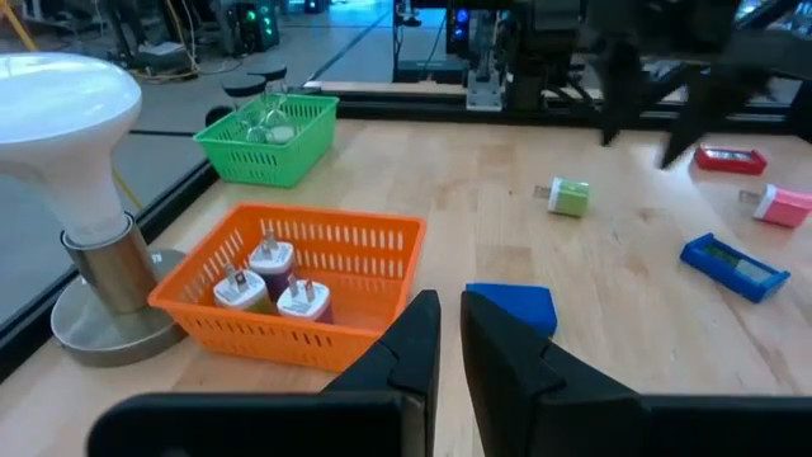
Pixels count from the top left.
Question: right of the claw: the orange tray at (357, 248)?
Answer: no

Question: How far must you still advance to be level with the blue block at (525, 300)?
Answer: 15.8 centimeters

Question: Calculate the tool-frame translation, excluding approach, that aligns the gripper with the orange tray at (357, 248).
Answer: left: 5.1 centimeters, down: 6.4 centimeters

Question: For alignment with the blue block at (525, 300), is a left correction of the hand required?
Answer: no

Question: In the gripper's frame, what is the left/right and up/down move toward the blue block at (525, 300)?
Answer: right: 7.1 centimeters, down: 8.7 centimeters

